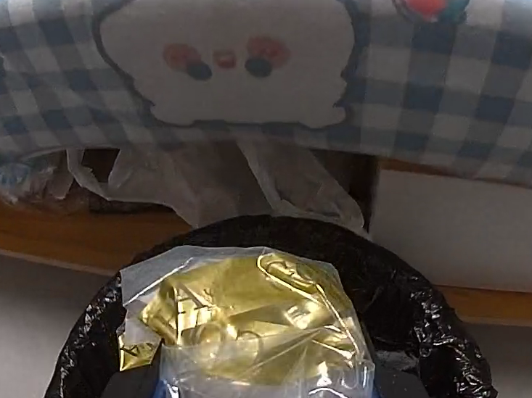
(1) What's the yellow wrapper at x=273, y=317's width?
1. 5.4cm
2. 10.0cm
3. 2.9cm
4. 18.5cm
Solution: 3.
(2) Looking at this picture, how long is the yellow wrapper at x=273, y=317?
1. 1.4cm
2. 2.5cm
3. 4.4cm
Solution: 3.
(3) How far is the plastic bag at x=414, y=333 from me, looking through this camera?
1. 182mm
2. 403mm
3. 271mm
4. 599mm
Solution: 3.
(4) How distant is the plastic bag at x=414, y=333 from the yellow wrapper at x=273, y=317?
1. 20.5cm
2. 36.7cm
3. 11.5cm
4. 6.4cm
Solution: 1.
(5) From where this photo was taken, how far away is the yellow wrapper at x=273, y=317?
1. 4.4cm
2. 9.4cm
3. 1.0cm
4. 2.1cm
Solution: 2.
